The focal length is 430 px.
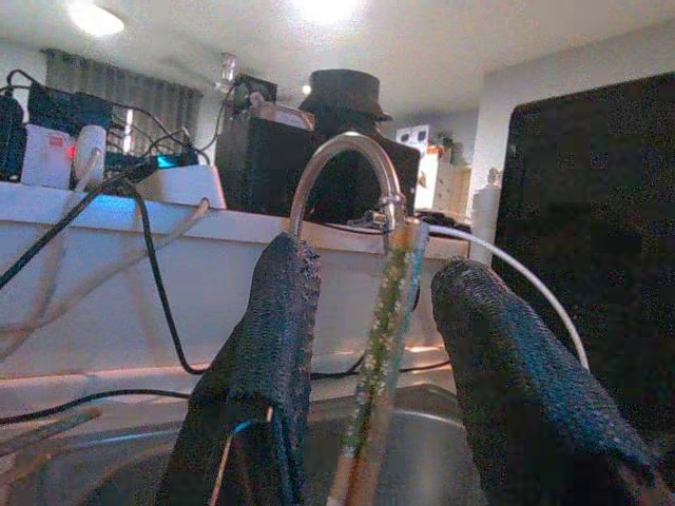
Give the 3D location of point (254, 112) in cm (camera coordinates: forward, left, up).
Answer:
(62.4, 12.4, 20.7)

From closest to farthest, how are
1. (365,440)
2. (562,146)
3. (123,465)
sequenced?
(365,440)
(123,465)
(562,146)

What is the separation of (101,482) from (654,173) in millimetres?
629

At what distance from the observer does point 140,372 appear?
0.477 metres

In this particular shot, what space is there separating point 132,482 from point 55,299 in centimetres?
18.9

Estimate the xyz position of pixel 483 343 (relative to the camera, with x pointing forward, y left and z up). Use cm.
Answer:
(7.4, -2.5, -1.6)

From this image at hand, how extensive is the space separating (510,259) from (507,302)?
14.48 inches

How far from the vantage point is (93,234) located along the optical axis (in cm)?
42.7

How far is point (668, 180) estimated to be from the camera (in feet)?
1.501

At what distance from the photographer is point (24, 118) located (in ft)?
1.418

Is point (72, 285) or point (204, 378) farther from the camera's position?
point (72, 285)

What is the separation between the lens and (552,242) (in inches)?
21.85

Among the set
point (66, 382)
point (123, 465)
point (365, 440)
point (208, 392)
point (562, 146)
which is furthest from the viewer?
point (562, 146)

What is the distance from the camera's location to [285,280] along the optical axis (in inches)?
3.32

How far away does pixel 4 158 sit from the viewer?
0.427m

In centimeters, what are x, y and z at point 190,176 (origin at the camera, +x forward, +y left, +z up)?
(45.1, 15.8, 8.1)

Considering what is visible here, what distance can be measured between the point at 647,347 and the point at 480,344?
494 mm

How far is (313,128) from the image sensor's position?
678 mm

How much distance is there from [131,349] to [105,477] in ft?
0.465

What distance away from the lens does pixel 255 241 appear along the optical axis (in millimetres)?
529

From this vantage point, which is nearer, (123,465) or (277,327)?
(277,327)

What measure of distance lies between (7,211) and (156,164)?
0.139 meters

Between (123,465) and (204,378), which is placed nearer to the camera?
(204,378)
